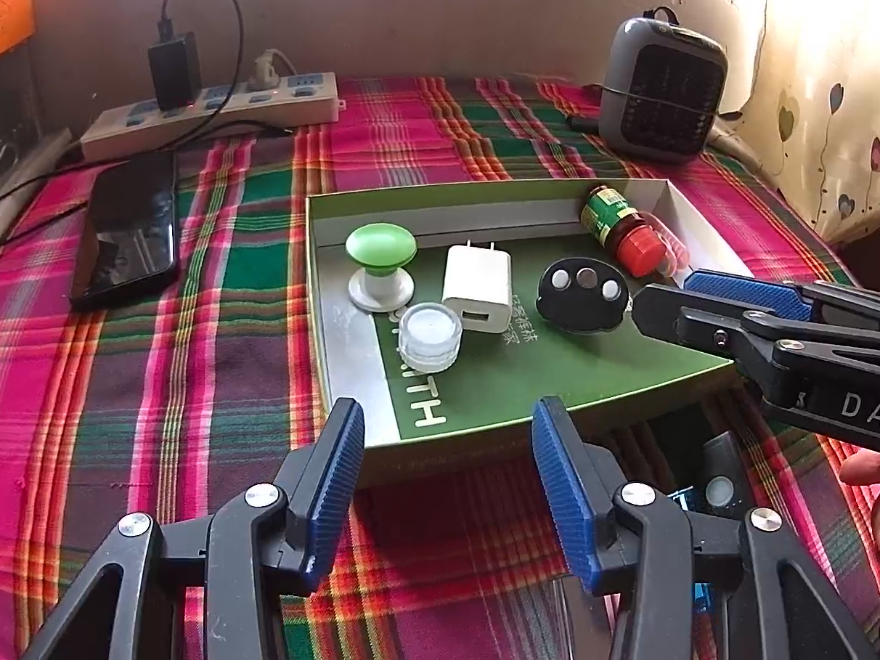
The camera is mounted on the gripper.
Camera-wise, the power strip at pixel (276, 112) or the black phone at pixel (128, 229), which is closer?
the black phone

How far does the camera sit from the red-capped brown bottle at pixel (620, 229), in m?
0.249 metres

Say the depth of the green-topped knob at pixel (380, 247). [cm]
20.7 centimetres

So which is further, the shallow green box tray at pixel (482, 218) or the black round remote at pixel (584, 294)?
the shallow green box tray

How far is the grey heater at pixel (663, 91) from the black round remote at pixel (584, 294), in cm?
24.8 centimetres

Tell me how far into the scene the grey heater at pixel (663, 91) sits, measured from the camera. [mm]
333 millimetres

